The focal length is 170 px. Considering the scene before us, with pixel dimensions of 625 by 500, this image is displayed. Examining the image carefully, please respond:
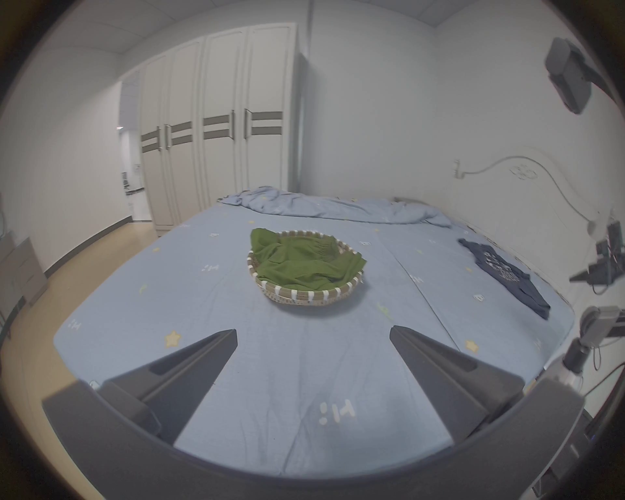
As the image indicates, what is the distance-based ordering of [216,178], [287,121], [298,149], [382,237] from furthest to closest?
[298,149]
[216,178]
[287,121]
[382,237]

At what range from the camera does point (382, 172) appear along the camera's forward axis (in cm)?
174.3

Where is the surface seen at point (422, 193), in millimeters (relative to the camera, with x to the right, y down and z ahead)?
(1397, -722, 1843)

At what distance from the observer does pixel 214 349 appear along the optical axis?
0.070m

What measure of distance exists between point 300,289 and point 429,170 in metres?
2.298

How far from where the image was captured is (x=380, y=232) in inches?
31.01

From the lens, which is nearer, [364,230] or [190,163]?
[364,230]

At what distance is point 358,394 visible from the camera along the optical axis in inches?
7.86

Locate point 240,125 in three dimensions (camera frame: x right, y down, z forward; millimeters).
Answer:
(-576, -990, 1084)

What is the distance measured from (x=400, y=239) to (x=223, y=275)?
0.725 meters

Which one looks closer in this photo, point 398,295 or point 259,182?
point 398,295

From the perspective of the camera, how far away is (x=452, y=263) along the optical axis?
565mm

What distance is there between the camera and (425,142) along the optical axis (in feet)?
5.098

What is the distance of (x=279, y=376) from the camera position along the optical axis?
8.64 inches

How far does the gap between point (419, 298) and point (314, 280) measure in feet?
0.944

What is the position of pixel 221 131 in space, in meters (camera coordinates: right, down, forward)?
(-0.749, -0.970, 1.096)

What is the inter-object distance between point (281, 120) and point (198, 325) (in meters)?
1.399

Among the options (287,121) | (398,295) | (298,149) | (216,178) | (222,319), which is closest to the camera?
(222,319)

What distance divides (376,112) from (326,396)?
217.4 cm

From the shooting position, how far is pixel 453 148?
133.3 cm

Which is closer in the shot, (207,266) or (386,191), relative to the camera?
(207,266)

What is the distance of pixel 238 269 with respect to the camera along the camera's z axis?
1.480 ft

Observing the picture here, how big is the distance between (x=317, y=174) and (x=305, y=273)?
1692 mm
